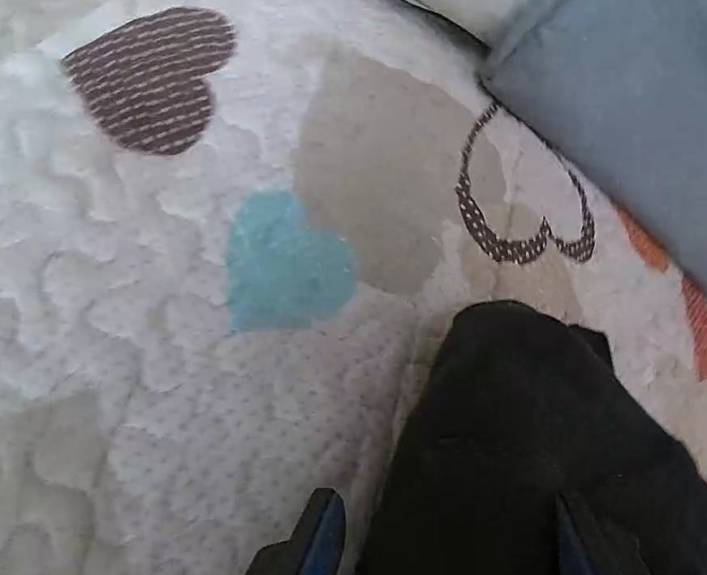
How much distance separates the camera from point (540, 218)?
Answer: 25.9 cm
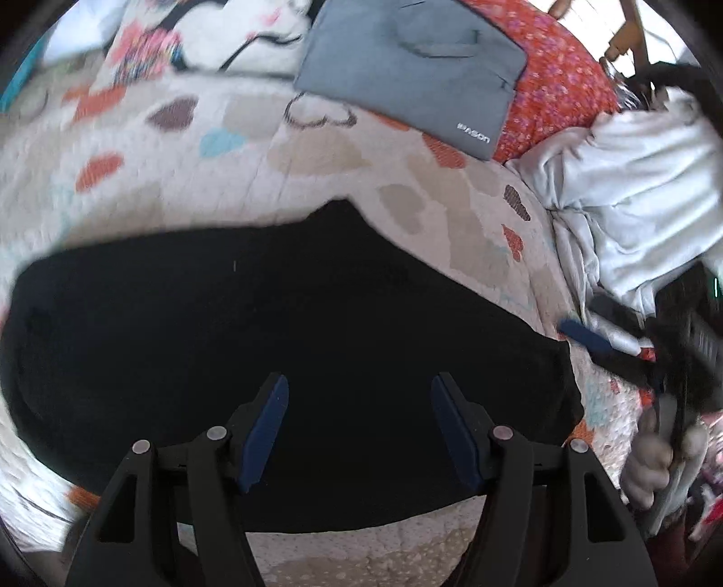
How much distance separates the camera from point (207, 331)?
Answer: 15.8 cm
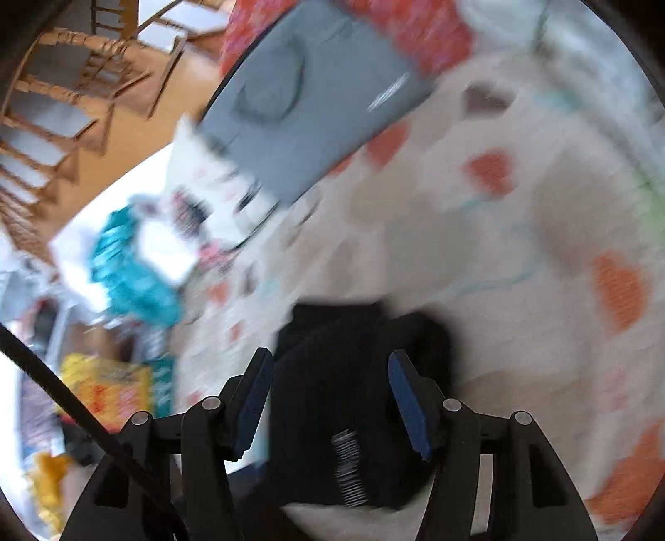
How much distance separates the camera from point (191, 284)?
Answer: 86.2 cm
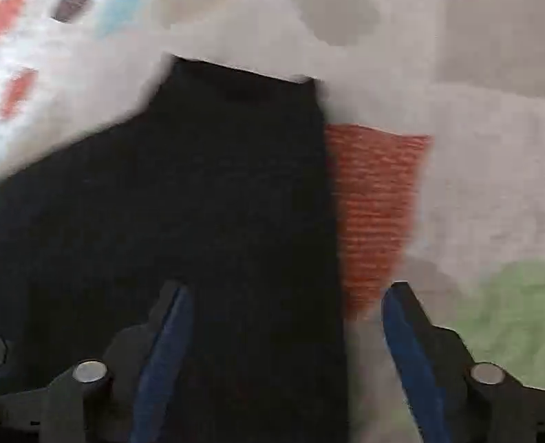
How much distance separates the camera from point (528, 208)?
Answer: 15.7 cm
